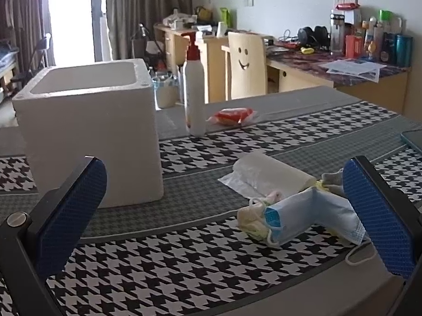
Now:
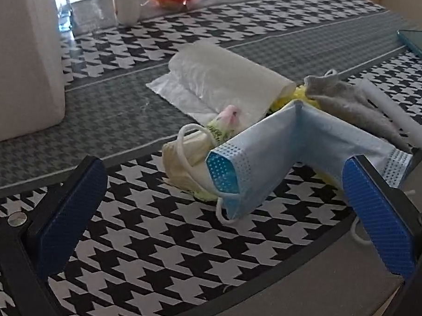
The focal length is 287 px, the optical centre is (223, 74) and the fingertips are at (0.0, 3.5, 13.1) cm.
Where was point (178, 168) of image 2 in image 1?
[246, 221]
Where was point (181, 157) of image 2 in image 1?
[249, 214]
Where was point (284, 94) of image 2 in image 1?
[308, 185]
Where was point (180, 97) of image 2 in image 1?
[241, 187]
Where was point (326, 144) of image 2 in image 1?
[329, 209]
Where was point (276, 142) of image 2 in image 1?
[301, 206]
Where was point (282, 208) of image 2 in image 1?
[304, 247]
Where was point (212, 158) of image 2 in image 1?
[268, 211]
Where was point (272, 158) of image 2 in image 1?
[299, 214]
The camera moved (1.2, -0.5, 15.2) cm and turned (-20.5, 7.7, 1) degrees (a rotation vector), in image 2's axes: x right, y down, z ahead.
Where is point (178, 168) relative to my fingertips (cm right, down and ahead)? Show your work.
Match in image 1: (246, 221)
Lens distortion: too large to triangulate
Depth ≈ 15.8 cm
Right of the camera ≈ -2.6 cm
Down from the camera ≈ 5.4 cm
From the fingertips = (right, down, depth) − fingertips = (-2.6, 5.4, 15.8) − (0.0, 3.5, 13.1) = (-2.6, 1.9, 2.7) cm
Between the fingers? no
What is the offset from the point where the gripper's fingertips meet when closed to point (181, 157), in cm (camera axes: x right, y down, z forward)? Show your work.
Match in image 1: (249, 214)
Lens distortion: too large to triangulate
Depth ≈ 15.0 cm
Right of the camera ≈ -2.3 cm
Down from the camera ≈ 4.5 cm
From the fingertips = (right, down, depth) − fingertips = (-2.3, 4.5, 15.0) − (0.0, 3.5, 13.1) = (-2.3, 1.0, 1.9) cm
Between the fingers? no
